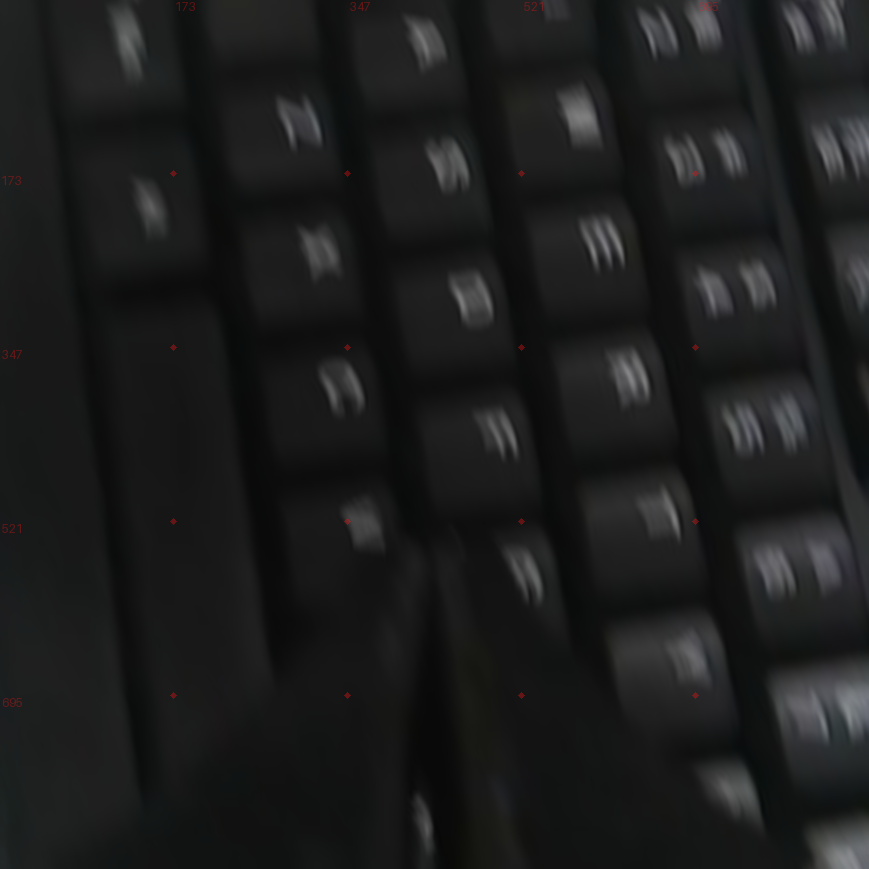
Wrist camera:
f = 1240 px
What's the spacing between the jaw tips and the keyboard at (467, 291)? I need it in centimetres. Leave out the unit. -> 6.0
